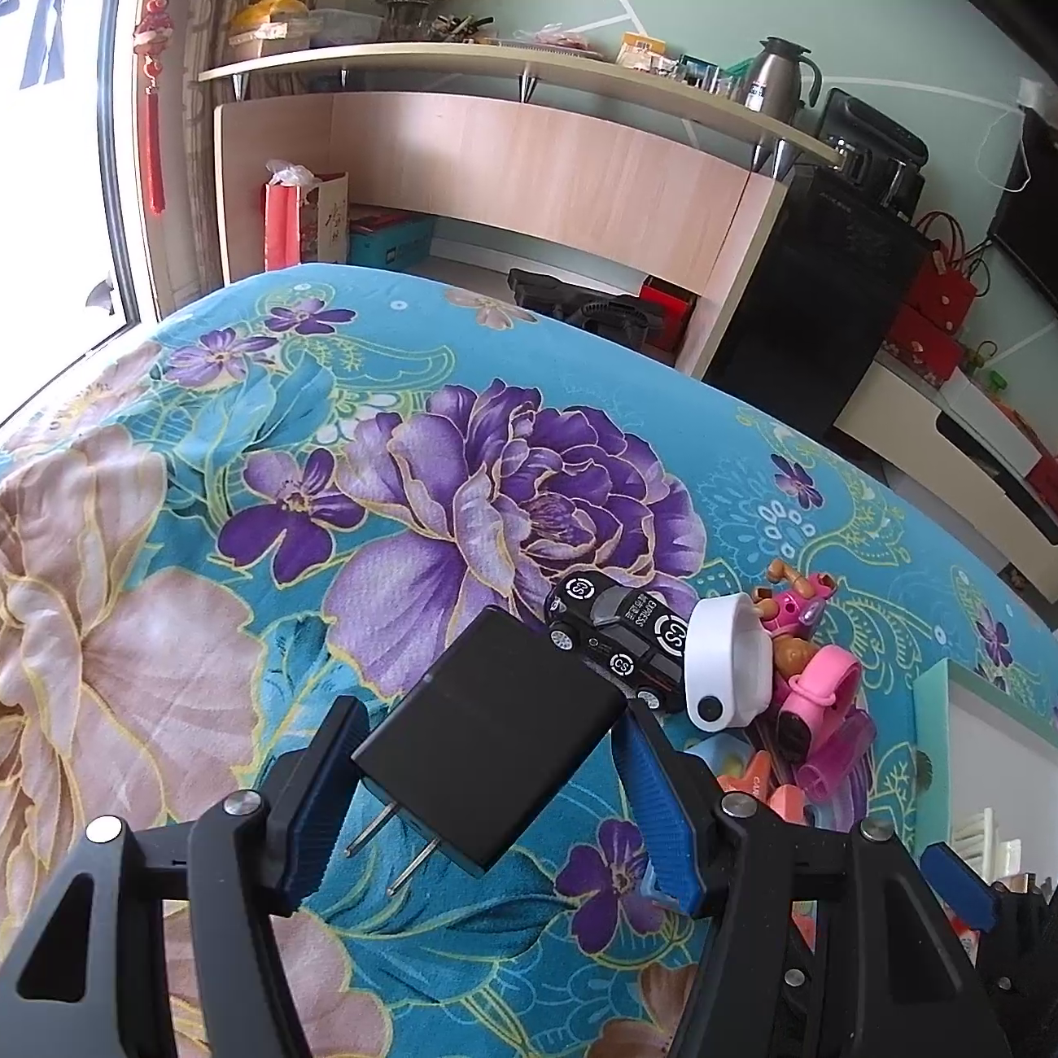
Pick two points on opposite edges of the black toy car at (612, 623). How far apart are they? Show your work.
Actual size ≈ 6.1 cm
Edges: (554, 586), (683, 670)
Size in the image = √((683 - 554)² + (670 - 586)²) = 154 px
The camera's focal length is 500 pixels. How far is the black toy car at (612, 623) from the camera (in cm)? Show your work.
Depth = focal length · actual size / size in the image = 500 · 6.1 / 154 = 19.8 cm
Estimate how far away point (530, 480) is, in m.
0.254
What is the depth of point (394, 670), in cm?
18.3
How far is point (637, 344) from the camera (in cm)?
98.7
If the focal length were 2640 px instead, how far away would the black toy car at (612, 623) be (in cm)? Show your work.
Depth = focal length · actual size / size in the image = 2640 · 6.1 / 154 = 104.6 cm
